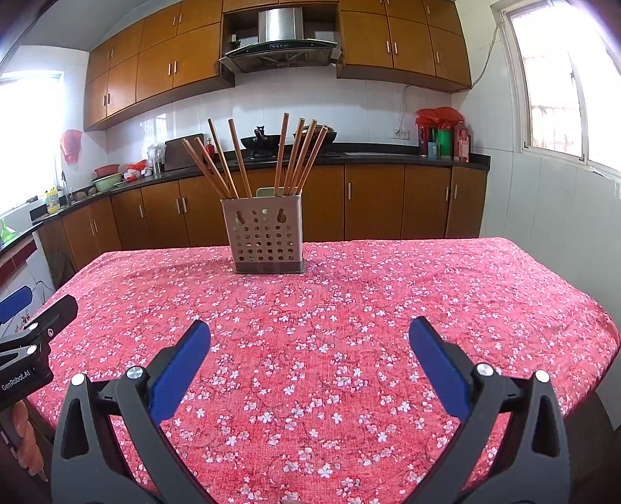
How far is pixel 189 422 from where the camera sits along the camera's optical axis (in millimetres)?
166

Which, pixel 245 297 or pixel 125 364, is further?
pixel 245 297

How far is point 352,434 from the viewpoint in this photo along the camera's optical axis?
0.164 meters

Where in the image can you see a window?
(552, 86)

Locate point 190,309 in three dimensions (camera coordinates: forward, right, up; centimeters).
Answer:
(32.9, -18.4, -8.9)

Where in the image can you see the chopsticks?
[281,154]

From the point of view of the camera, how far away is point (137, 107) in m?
1.450

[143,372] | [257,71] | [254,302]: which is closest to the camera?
[143,372]

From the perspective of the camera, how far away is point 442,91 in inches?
64.84

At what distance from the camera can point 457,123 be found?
152.7cm

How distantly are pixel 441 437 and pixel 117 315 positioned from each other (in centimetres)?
47.5

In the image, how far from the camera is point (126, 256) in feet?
1.672

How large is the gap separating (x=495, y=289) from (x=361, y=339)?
27.8 centimetres

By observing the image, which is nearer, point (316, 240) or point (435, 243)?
point (435, 243)

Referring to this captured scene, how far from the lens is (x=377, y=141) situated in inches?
74.28

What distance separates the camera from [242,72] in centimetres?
158.6

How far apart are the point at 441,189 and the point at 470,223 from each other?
422 mm

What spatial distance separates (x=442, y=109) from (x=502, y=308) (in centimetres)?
207.6

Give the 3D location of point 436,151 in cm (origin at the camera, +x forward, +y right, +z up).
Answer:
(164.0, 102.7, 82.5)
